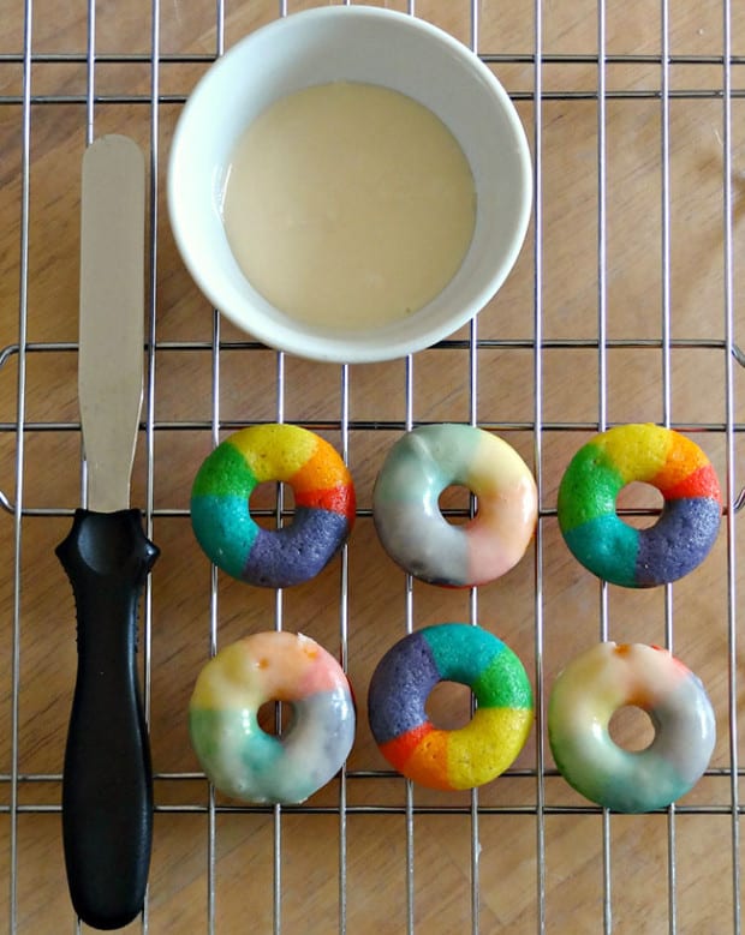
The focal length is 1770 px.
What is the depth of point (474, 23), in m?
0.486
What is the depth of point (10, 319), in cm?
50.1
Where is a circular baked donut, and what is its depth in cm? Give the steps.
Position in the image: (240, 727)
Edges: (251, 801), (292, 634)
Apparent size = sqrt((292 - 251)^2 + (801 - 634)^2) = 172 px
True size: about 4.5 cm
Depth = focal length * true size / apparent size = 1770 * 4.5 / 172 = 46.3 cm
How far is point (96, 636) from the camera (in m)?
0.463
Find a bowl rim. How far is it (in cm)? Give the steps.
Position in the image: (353, 339)
Edges: (332, 360), (379, 7)
Apparent size = sqrt((379 - 332)^2 + (360 - 7)^2) = 356 px
True size: about 9.3 cm
Depth = focal length * true size / apparent size = 1770 * 9.3 / 356 = 46.2 cm
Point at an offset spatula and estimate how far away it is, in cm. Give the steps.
Position in the image: (111, 556)
Edges: (105, 928), (111, 136)
Apparent size = sqrt((111 - 105)^2 + (928 - 136)^2) = 792 px
True size: about 20.8 cm
Depth = focal length * true size / apparent size = 1770 * 20.8 / 792 = 46.5 cm
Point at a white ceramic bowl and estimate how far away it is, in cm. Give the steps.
Position in the image: (370, 64)
Edges: (168, 168), (529, 161)
Apparent size = sqrt((529 - 168)^2 + (168 - 161)^2) = 361 px
True size: about 9.5 cm
Depth = focal length * true size / apparent size = 1770 * 9.5 / 361 = 46.6 cm
